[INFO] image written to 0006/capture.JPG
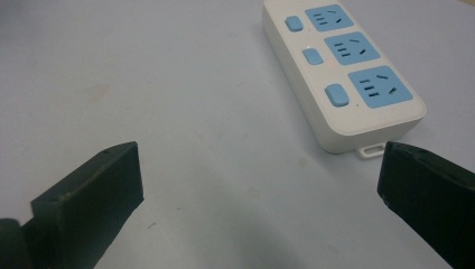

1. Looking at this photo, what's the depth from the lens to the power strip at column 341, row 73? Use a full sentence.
The camera is 7.2 in from the power strip at column 341, row 73.
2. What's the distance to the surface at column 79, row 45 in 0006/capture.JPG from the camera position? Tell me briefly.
10.1 in.
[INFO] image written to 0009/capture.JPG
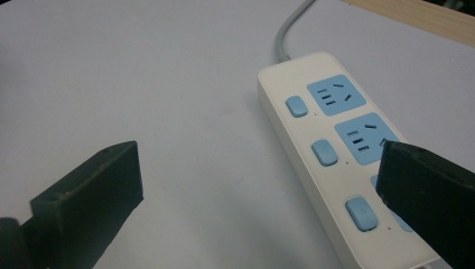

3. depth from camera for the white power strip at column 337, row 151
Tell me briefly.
Approximately 6.3 in.
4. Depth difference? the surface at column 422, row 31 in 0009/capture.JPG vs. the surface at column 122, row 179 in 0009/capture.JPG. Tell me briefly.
7.1 in behind.
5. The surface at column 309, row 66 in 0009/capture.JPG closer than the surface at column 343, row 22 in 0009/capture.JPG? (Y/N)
Y
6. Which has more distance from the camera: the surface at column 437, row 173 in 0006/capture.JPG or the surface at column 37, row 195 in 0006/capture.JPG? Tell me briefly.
the surface at column 37, row 195 in 0006/capture.JPG
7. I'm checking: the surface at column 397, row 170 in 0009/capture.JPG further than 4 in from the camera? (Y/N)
N
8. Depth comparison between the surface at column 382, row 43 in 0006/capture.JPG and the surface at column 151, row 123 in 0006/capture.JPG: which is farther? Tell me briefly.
The surface at column 382, row 43 in 0006/capture.JPG is more distant.
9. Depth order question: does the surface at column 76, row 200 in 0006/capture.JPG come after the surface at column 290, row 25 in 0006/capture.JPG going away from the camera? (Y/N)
N
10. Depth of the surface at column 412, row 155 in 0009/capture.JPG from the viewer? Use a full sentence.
The surface at column 412, row 155 in 0009/capture.JPG sits about 3.0 in away.
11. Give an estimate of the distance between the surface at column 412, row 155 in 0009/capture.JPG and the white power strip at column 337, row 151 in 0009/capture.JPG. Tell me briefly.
~3.3 in
